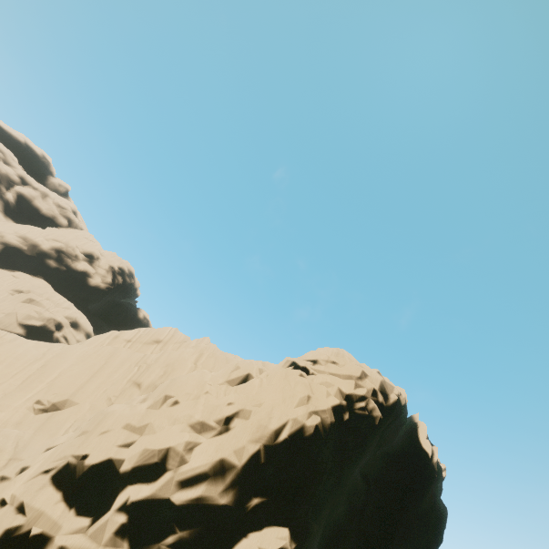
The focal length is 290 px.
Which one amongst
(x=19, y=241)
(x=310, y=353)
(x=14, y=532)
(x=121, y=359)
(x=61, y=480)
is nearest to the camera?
(x=14, y=532)

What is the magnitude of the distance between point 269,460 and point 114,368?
18.9m

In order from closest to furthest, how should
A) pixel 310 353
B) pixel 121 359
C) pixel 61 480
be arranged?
pixel 61 480 → pixel 310 353 → pixel 121 359

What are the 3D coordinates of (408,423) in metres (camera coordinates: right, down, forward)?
(9.86, 11.07, 21.14)

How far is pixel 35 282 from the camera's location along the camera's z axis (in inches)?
2719

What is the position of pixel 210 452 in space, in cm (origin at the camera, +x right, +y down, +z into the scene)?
(-265, 746, 1192)

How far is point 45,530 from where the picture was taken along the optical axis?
10.7 m

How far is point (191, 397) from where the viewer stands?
14.7 metres

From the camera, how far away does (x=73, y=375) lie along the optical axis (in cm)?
2276

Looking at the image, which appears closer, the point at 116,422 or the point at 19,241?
the point at 116,422

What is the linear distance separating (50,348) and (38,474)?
63.7 ft

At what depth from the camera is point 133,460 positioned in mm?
12016

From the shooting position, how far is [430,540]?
589 inches

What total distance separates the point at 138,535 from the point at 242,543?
3968 millimetres

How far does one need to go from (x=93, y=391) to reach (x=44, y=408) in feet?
10.3

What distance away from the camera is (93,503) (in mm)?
11702

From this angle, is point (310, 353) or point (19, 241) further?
point (19, 241)

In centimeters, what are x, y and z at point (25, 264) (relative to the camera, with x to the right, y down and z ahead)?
(-6321, -229, 7433)

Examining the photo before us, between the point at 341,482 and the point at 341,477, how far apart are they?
1.34 ft

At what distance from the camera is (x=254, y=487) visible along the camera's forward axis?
452 inches

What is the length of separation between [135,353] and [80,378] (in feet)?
16.4

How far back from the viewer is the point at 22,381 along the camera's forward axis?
67.3 feet

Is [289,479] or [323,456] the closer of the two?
[289,479]
